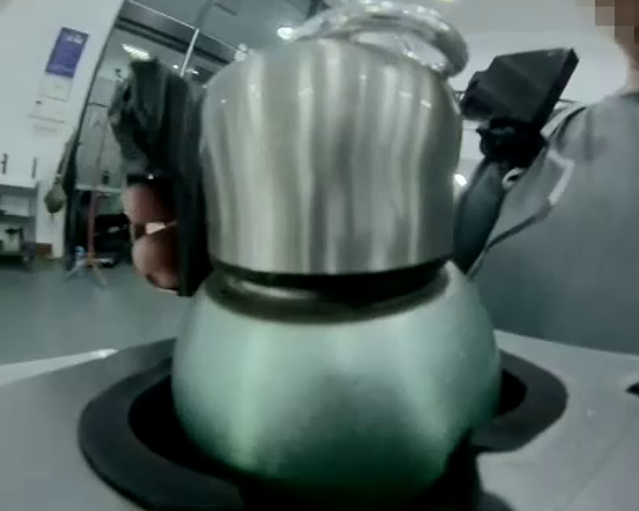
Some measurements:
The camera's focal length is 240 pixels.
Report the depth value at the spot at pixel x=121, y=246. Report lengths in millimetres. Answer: 2222 millimetres.
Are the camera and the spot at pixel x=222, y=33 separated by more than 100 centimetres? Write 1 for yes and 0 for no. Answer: 1
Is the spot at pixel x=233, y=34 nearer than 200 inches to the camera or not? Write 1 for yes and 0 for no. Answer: 1
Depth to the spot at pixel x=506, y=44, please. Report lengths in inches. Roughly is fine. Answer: 108 inches.
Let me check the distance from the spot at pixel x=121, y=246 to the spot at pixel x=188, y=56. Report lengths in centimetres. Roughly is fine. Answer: 234 centimetres.
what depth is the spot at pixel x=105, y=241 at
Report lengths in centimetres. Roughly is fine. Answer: 211 centimetres.
